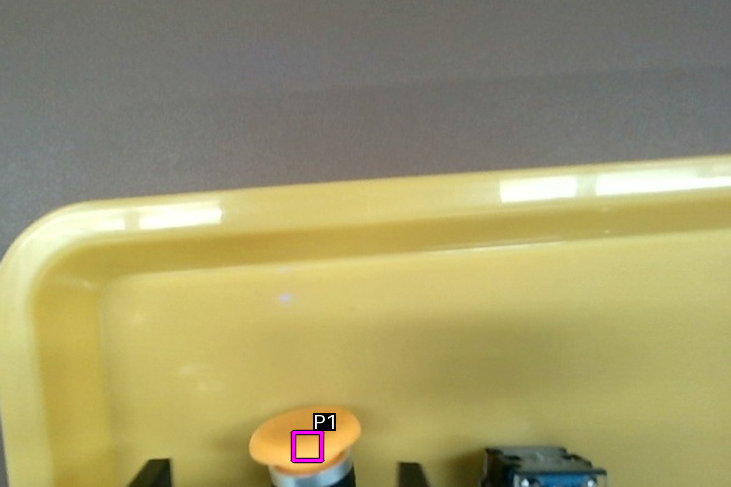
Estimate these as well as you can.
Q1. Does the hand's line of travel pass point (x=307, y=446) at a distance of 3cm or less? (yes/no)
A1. Yes.

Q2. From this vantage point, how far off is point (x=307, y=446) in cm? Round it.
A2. About 16cm from the camera.

